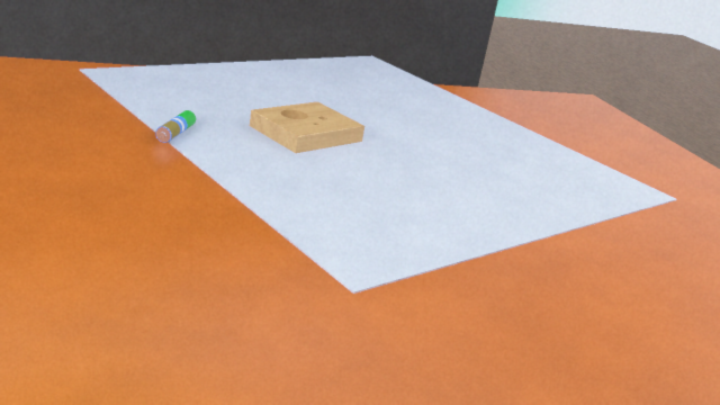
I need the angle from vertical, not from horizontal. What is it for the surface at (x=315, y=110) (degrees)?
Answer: around 90°
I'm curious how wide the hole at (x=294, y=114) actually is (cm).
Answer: around 2.5 centimetres
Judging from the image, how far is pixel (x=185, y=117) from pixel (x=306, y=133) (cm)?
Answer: around 10.5 centimetres
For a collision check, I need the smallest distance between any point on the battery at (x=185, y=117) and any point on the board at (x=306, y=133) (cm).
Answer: around 5.1 centimetres
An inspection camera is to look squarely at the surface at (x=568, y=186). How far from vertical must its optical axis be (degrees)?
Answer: around 0°
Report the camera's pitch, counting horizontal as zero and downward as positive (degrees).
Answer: around 25°
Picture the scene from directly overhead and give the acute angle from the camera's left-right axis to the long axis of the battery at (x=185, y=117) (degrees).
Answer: around 77°
